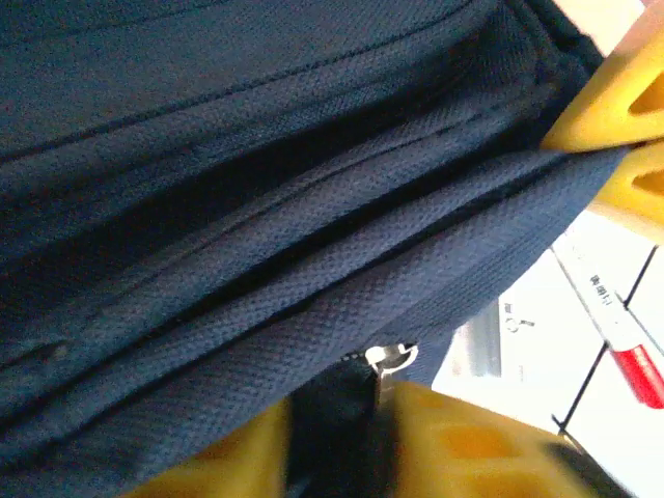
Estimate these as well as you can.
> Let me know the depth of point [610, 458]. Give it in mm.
219 mm.
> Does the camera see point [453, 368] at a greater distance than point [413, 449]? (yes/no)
Yes.
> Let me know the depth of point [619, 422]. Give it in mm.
229 mm.
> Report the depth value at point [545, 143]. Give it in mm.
68 mm.
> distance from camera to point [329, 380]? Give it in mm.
89 mm.
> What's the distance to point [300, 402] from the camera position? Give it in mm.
87 mm.
